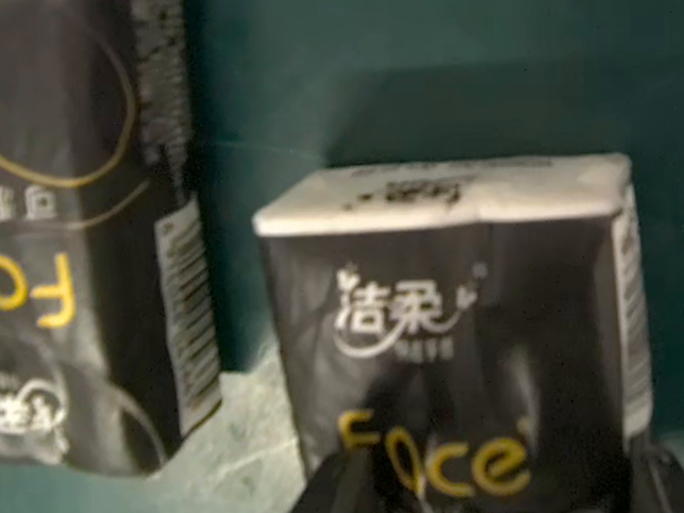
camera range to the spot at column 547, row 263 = 0.078m
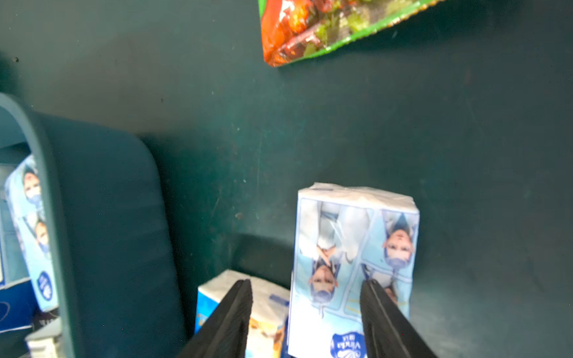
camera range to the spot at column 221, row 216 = 0.149m
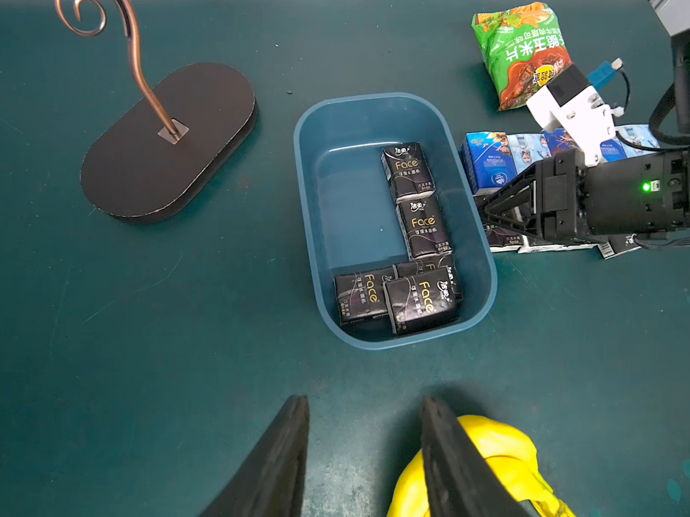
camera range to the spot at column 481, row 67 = 0.403m
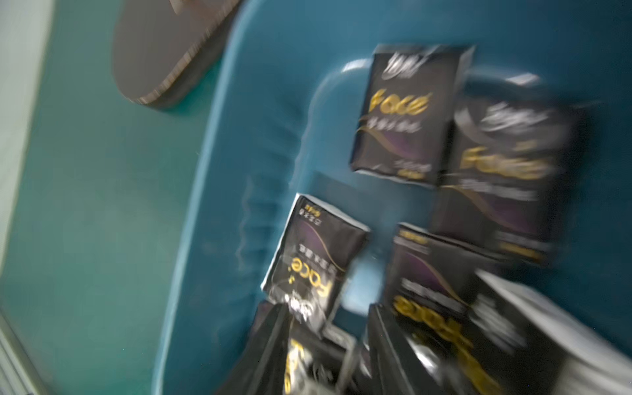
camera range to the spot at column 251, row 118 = 0.115m
